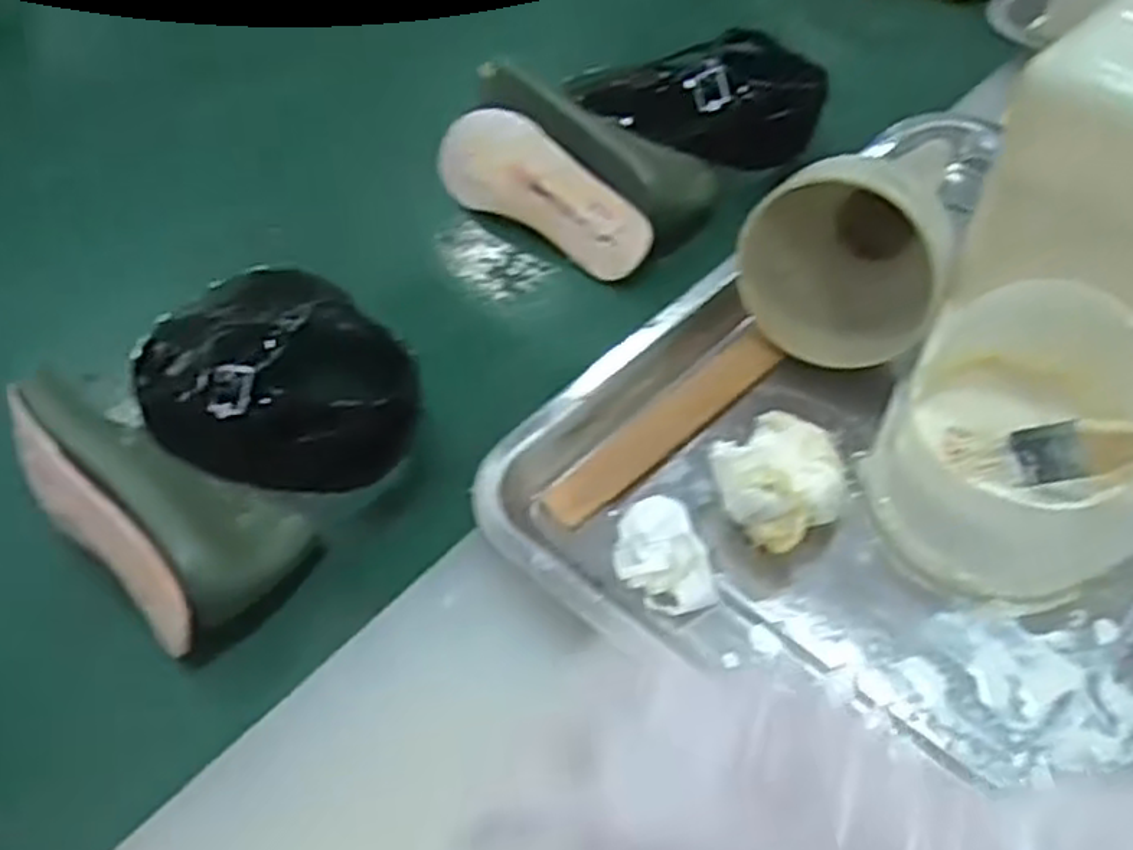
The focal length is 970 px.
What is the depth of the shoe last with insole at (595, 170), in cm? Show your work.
Edge pixels: (479, 70), (720, 191)
Physical size ≈ 17.1 cm
Size in pixels = √((720 − 479)² + (191 − 70)²) = 270 px
Distance = focal length × physical size ÷ size in pixels = 970 × 17.1 ÷ 270 = 61.4 cm
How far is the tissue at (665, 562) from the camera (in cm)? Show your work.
Edge pixels: (667, 496), (667, 615)
Physical size ≈ 4.8 cm
Size in pixels = 615 − 496 = 119 px
Distance = focal length × physical size ÷ size in pixels = 970 × 4.8 ÷ 119 = 39.1 cm
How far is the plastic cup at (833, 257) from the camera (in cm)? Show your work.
Edge pixels: (845, 154), (845, 369)
Physical size ≈ 10.1 cm
Size in pixels = 369 − 154 = 215 px
Distance = focal length × physical size ÷ size in pixels = 970 × 10.1 ÷ 215 = 45.6 cm
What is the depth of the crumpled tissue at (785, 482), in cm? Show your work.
Edge pixels: (759, 415), (826, 525)
Physical size ≈ 5.4 cm
Size in pixels = √((826 − 759)² + (525 − 415)²) = 129 px
Distance = focal length × physical size ÷ size in pixels = 970 × 5.4 ÷ 129 = 40.6 cm
